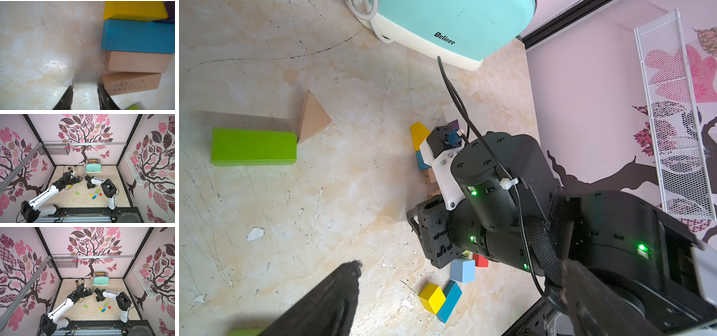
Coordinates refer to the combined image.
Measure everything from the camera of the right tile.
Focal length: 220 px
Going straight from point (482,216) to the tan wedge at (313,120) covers 20.9cm.
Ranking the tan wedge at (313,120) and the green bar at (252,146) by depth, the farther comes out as the tan wedge.
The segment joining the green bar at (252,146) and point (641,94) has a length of 79.5cm.
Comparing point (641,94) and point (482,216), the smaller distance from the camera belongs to point (482,216).
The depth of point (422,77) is 39.7cm.
